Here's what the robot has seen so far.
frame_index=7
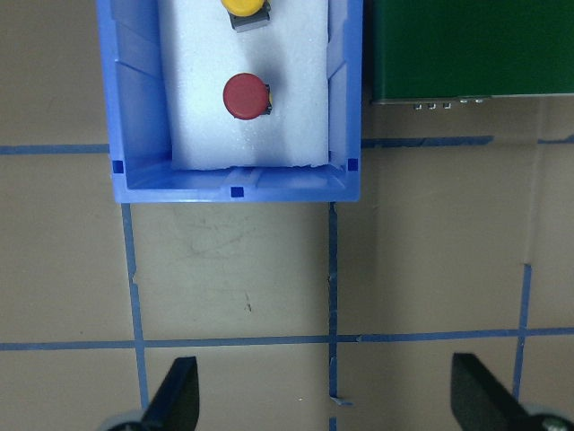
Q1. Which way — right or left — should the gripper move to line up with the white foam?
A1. Left.

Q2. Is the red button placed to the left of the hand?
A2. Yes.

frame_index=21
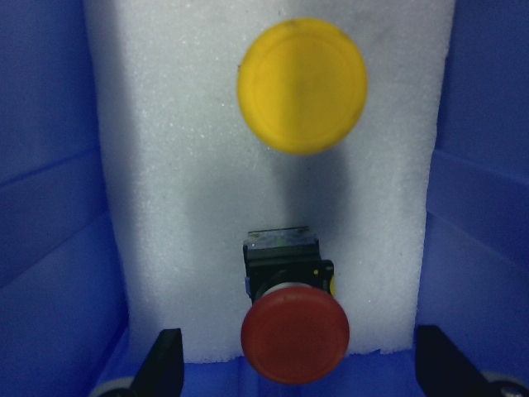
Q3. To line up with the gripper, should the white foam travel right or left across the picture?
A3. Right.

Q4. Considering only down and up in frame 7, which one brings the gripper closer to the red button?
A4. Up.

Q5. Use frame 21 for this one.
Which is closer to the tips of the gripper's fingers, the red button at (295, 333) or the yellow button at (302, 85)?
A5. The red button.

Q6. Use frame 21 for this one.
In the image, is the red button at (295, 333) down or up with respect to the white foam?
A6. Down.

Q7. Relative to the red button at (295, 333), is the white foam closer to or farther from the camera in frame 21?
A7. Farther.

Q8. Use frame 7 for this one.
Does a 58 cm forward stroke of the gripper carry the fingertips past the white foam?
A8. Yes.

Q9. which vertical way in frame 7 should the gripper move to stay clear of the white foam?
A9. Down.

